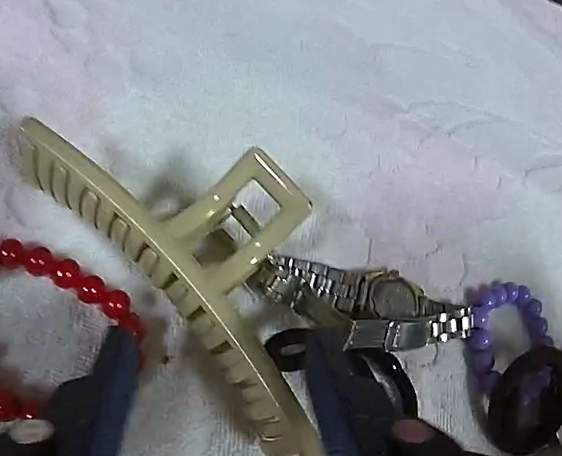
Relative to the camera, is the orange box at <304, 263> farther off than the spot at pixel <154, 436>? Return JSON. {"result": null}
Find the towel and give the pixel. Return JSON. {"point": [215, 2]}
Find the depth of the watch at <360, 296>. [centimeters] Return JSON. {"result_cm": 17.8}
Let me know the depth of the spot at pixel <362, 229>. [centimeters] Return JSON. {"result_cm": 19.5}
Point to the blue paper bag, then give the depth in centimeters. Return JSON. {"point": null, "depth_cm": null}
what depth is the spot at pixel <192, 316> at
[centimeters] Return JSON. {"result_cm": 13.8}
